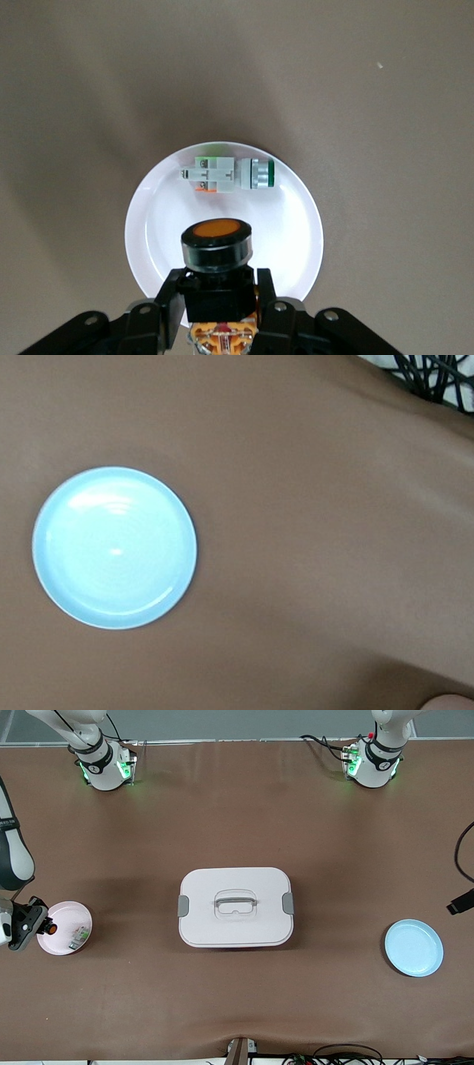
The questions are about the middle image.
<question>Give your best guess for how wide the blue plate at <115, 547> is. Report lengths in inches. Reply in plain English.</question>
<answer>The width across the blue plate at <115, 547> works out to 7 in.</answer>
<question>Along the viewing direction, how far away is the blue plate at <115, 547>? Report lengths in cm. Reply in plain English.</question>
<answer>Looking through the camera, the blue plate at <115, 547> is about 54 cm away.</answer>
